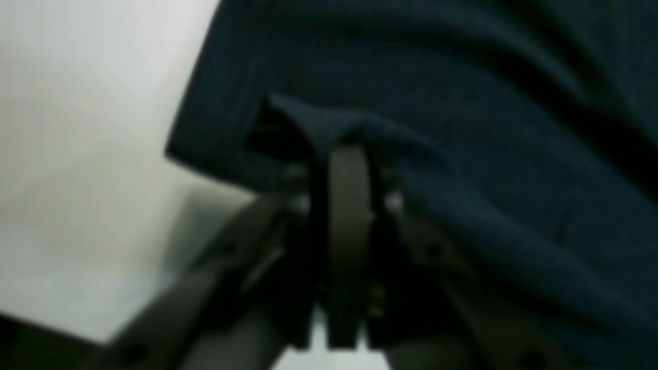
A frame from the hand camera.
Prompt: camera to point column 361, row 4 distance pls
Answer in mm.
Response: about 182 mm

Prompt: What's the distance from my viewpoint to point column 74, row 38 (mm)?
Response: about 151 mm

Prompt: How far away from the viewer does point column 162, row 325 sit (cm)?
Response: about 6.8 cm

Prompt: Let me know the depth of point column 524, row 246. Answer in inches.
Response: about 7.3 in

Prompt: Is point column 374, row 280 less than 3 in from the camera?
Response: no

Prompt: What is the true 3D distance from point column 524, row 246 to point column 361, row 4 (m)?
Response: about 0.112 m

